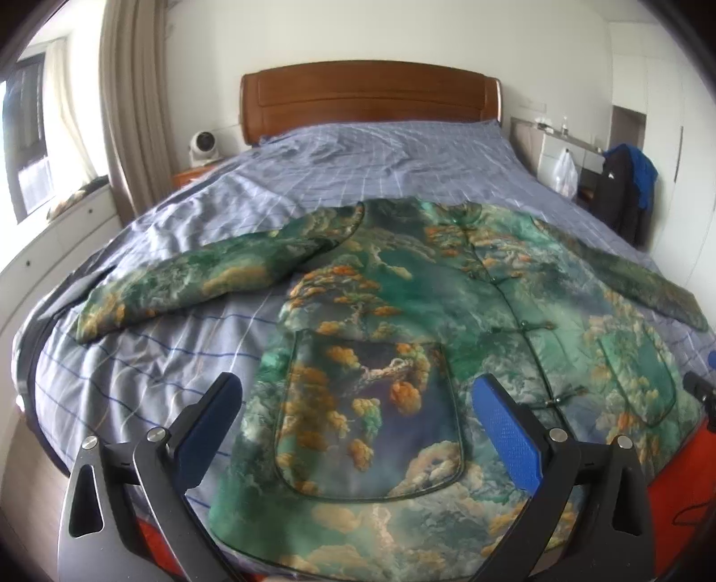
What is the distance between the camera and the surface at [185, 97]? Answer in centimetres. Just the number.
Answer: 155.9
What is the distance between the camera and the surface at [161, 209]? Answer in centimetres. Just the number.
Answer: 70.9
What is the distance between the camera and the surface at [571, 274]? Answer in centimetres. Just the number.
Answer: 35.7
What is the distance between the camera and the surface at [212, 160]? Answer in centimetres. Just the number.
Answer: 179.7
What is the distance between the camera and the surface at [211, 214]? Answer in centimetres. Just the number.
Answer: 62.2
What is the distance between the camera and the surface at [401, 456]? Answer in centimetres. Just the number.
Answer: 18.3
